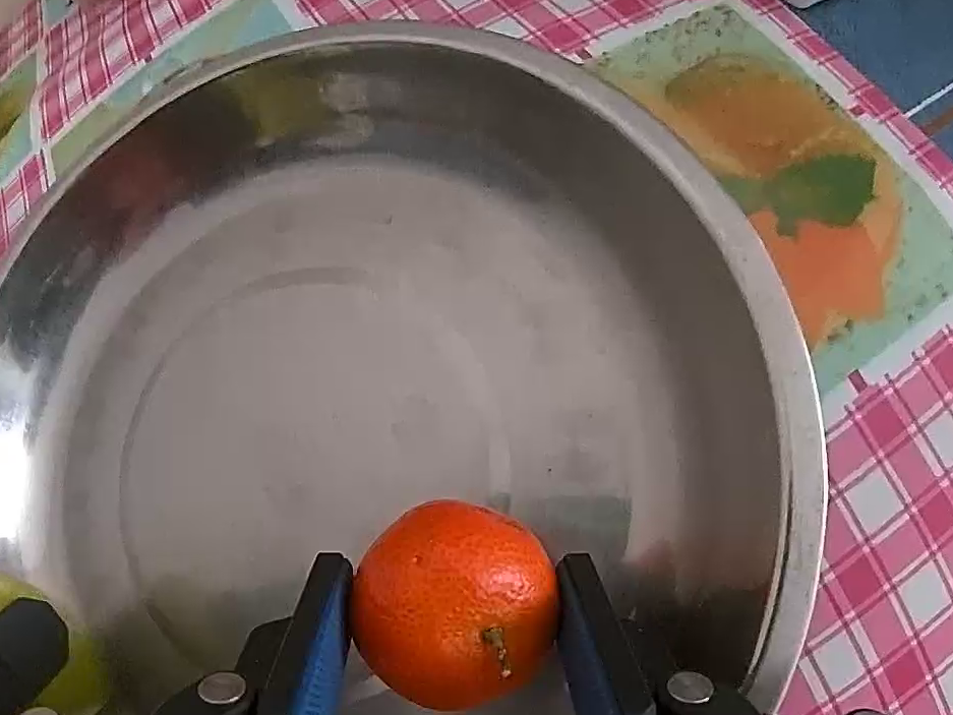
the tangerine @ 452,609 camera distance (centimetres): 10.1
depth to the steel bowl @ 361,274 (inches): 6.3
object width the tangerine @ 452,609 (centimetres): 3.8
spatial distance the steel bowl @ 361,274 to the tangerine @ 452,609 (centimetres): 9.5
